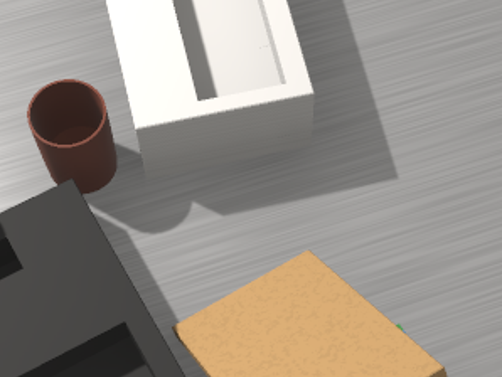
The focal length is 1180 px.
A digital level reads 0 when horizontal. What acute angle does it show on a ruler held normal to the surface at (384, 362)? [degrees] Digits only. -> 52
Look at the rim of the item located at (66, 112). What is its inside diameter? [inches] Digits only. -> 1.2
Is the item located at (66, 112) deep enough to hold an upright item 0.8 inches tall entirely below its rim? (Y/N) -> Y
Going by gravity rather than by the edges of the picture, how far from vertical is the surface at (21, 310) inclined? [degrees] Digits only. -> 90
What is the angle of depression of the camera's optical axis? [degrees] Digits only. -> 64
